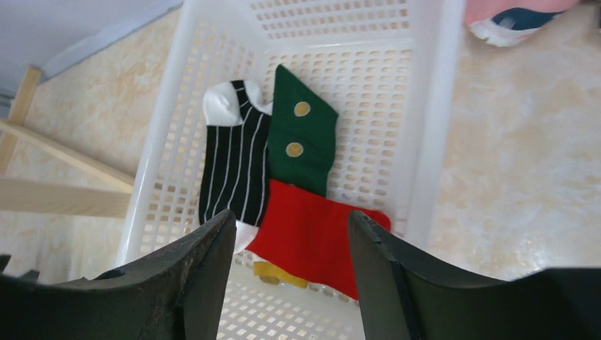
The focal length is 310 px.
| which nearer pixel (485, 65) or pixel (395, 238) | pixel (395, 238) |
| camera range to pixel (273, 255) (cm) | 30.1 |
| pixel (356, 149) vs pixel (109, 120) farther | pixel (109, 120) |
